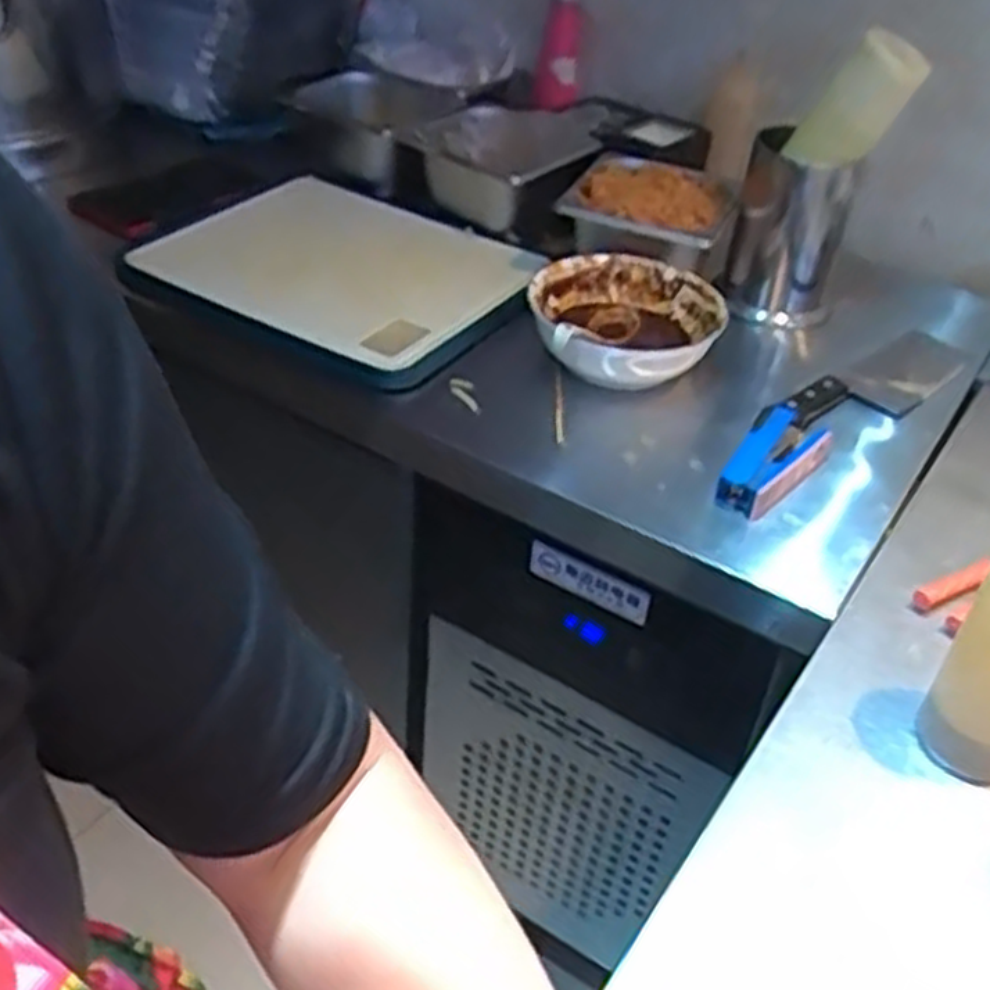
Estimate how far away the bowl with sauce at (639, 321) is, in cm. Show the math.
Edge pixels: (534, 318), (728, 318)
True span ≈ 17.7 cm
Span in pixels = 728 - 534 = 194 px
Focal length ≈ 1050 px
Distance = focal length * true span / span in pixels = 1050 * 17.7 / 194 = 95.8 cm
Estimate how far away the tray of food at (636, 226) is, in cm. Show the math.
Edge pixels: (569, 188), (730, 217)
True span ≈ 16.1 cm
Span in pixels = sqrt((730 - 569)^2 + (217 - 188)^2) = 164 px
Distance = focal length * true span / span in pixels = 1050 * 16.1 / 164 = 103.1 cm
